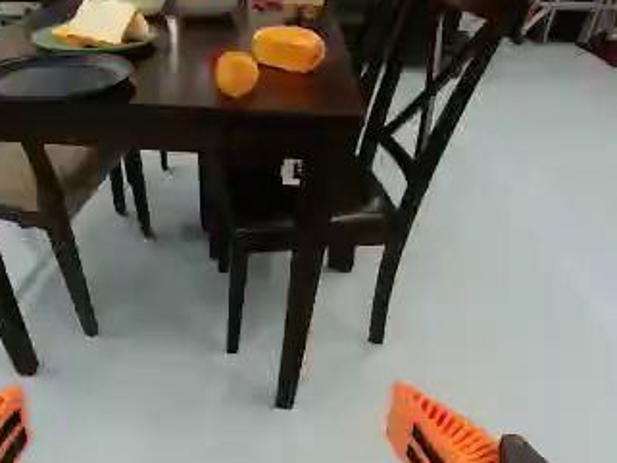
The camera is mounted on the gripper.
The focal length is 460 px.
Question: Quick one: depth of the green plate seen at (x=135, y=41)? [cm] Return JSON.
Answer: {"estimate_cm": 95.6}

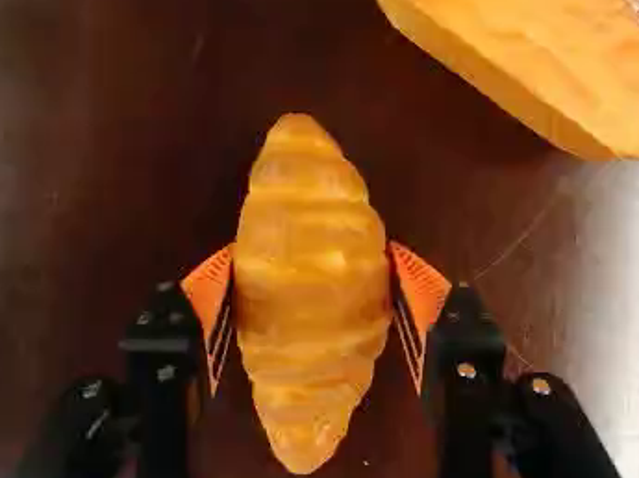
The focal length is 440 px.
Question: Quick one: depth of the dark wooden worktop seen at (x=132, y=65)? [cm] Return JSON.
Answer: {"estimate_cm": 19.7}

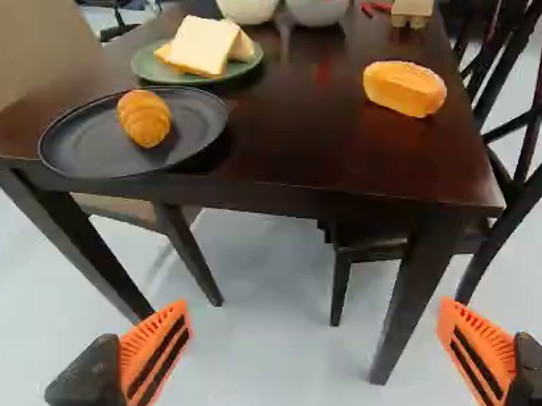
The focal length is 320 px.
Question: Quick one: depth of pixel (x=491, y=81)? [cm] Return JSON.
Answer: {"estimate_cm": 78.9}

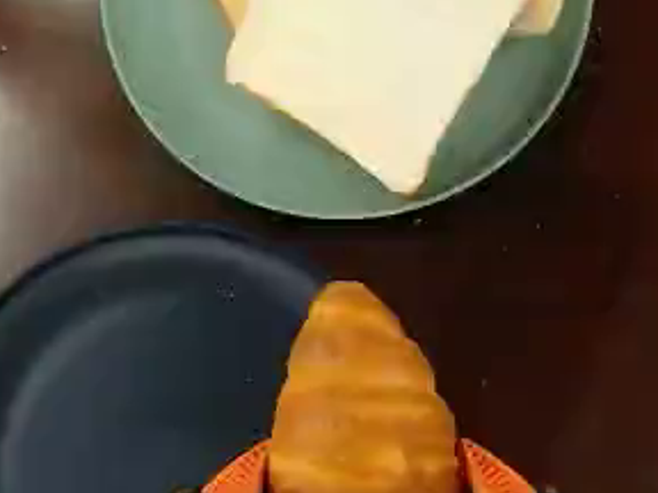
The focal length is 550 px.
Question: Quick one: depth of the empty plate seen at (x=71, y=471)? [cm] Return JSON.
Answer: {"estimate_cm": 28.0}

